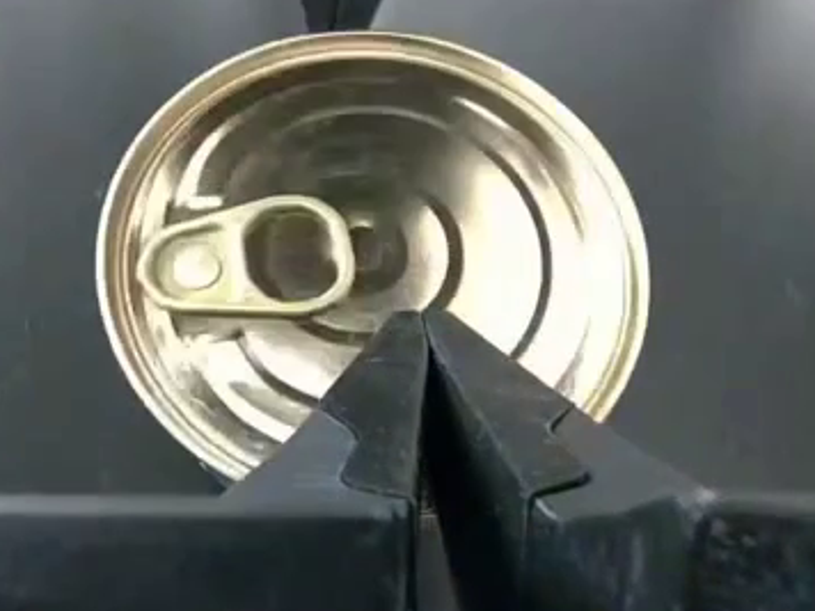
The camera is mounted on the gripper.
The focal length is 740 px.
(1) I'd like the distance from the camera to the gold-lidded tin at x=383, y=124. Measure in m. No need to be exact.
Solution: It's roughly 0.13 m from the lens.
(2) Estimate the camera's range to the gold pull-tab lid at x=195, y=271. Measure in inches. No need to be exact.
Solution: Maybe 5 in.
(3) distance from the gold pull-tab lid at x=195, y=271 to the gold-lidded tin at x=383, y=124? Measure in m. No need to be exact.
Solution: 0.04 m or so.
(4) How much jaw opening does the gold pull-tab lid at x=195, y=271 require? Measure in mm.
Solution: About 17 mm across.
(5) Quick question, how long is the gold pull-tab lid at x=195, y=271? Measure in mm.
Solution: My estimate is 33 mm.
